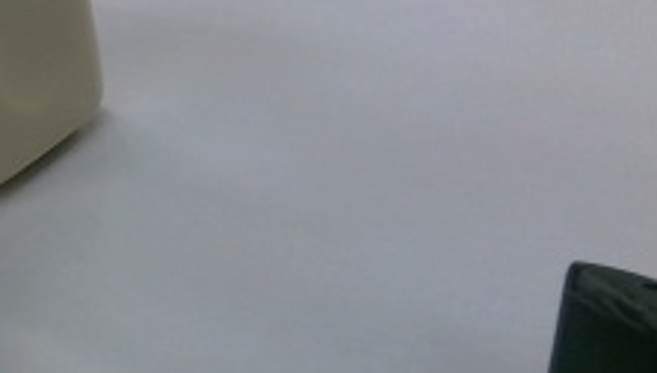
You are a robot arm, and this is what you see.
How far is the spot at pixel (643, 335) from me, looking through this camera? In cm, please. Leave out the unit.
8.3

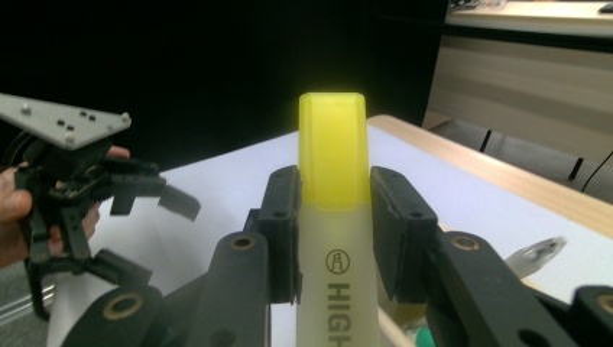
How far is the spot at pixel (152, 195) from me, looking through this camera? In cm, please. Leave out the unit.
29.8

